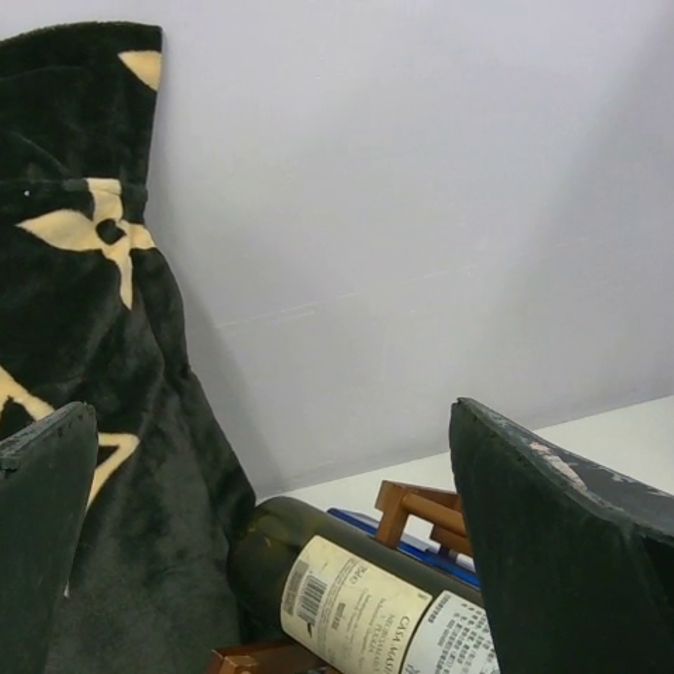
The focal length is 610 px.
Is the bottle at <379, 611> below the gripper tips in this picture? Yes.
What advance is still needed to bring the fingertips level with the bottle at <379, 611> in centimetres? 0.5 cm.
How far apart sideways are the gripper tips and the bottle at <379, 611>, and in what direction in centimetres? Right 5.2 cm.
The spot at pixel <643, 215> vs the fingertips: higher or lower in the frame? Higher.
